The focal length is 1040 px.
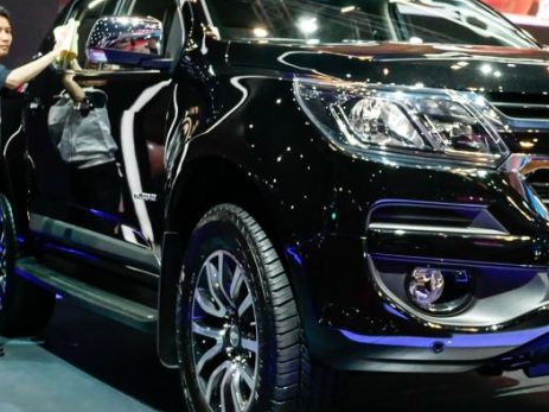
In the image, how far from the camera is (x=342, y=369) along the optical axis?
2509 millimetres

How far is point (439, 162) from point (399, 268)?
0.88 ft

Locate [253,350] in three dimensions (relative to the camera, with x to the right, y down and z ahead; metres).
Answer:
(-0.05, 0.38, 2.78)

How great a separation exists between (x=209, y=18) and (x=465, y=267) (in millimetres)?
1311

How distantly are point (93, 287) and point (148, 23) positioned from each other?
1162 mm

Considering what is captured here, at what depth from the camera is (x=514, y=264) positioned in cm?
239

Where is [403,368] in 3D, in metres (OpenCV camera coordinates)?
(0.31, 0.39, 2.48)

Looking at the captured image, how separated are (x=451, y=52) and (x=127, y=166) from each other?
127 cm

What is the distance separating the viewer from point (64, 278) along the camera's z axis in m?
4.19

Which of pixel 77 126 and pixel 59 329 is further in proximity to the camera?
pixel 59 329

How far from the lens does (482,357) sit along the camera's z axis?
244 cm

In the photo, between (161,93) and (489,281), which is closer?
(489,281)

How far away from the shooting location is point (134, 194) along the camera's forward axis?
11.5ft

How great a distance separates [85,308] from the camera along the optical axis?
3.75 m

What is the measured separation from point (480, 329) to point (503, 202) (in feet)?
0.98

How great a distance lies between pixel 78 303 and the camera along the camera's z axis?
3.82m

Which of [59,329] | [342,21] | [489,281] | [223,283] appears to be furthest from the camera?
[59,329]

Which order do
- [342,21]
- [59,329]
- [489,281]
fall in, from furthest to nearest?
1. [59,329]
2. [342,21]
3. [489,281]

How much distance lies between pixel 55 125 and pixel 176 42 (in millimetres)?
992

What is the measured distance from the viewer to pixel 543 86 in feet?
8.38

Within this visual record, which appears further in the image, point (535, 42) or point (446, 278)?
point (535, 42)

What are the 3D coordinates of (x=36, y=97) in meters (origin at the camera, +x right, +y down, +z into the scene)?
(-1.00, -0.46, 4.48)

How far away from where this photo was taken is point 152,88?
3.38 metres
